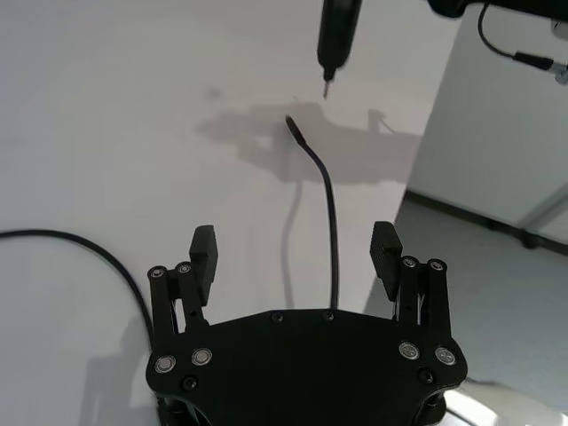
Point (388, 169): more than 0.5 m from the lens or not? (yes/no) No
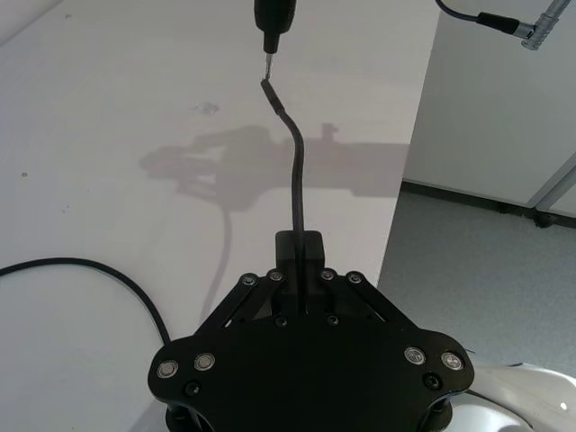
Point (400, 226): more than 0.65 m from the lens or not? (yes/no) Yes
